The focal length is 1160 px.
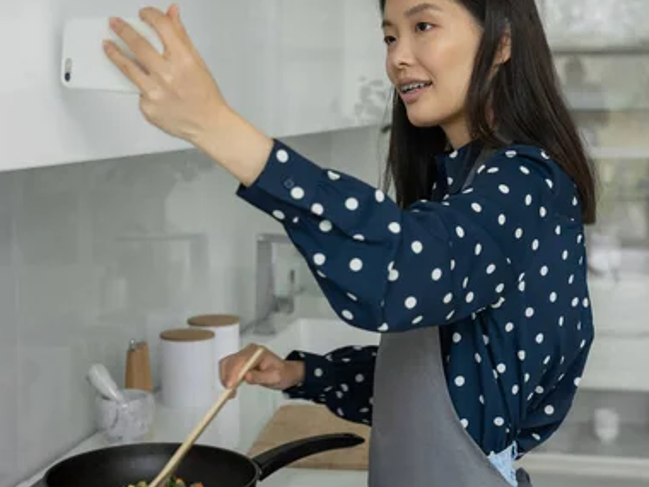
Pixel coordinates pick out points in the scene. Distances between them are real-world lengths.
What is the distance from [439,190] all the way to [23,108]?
0.69 metres

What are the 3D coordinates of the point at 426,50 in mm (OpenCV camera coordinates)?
(110, -209, 1253)

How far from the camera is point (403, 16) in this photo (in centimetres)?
128

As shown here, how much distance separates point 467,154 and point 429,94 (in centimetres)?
9

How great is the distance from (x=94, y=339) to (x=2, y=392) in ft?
0.99

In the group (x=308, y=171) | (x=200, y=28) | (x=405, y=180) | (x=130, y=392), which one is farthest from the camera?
(x=130, y=392)

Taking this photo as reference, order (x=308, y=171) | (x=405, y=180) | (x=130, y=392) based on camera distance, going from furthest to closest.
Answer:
(x=130, y=392) → (x=405, y=180) → (x=308, y=171)

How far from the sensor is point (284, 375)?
1.47m

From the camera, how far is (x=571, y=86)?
3689mm

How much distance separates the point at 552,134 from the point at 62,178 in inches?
30.5

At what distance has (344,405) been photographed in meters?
1.54

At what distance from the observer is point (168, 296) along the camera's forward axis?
2.14 m

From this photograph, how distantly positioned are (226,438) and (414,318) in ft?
3.48

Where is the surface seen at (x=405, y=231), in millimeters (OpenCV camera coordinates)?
(61, -9, 869)

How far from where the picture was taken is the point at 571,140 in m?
1.27

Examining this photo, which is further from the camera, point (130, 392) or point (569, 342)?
point (130, 392)

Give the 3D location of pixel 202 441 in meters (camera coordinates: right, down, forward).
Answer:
(-0.19, 0.32, 1.84)

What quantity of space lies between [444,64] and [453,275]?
0.41 metres

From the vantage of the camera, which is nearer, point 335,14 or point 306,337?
point 335,14

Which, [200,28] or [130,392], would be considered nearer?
[200,28]

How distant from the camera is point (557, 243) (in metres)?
1.22

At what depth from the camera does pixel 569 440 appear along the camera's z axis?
368 cm

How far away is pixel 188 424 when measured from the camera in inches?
74.0
